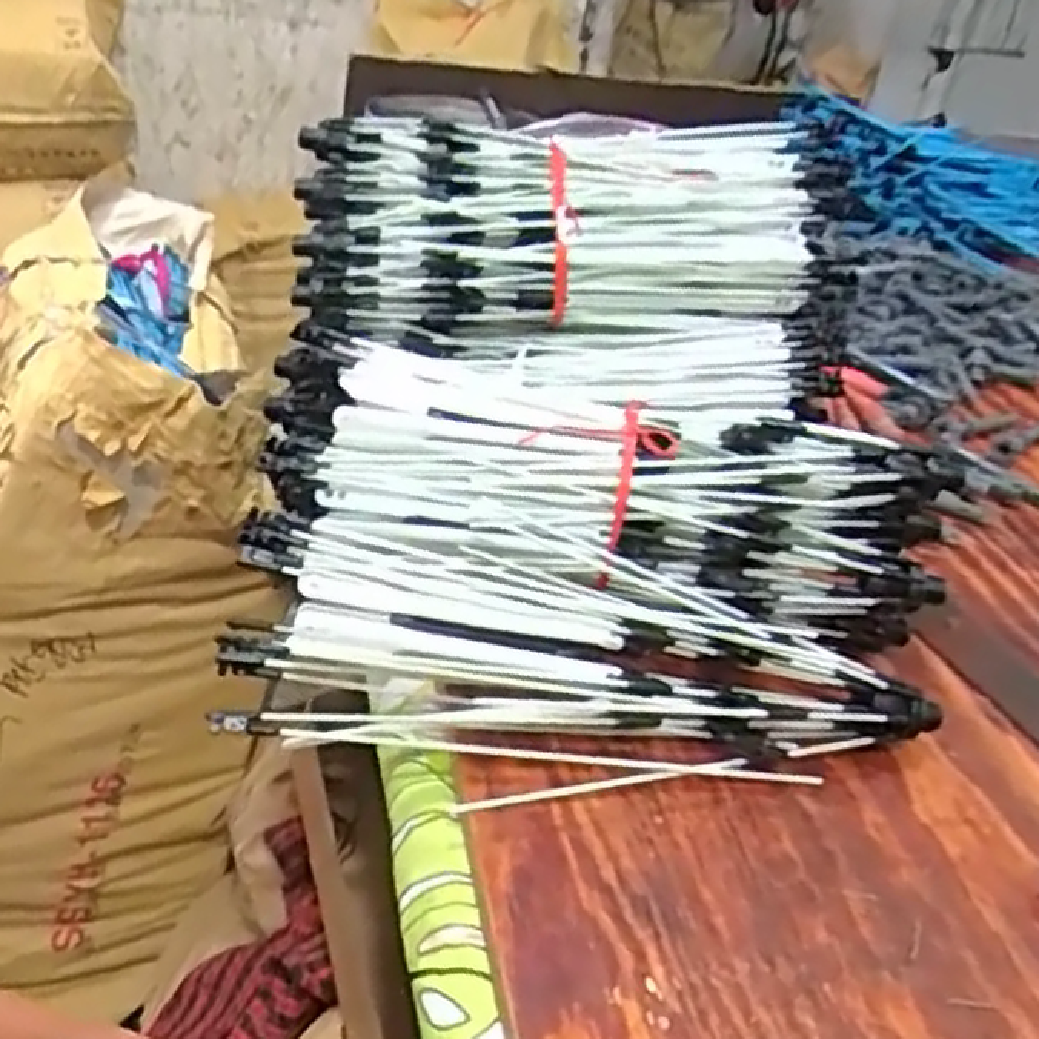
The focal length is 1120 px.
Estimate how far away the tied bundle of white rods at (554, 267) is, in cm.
68.1
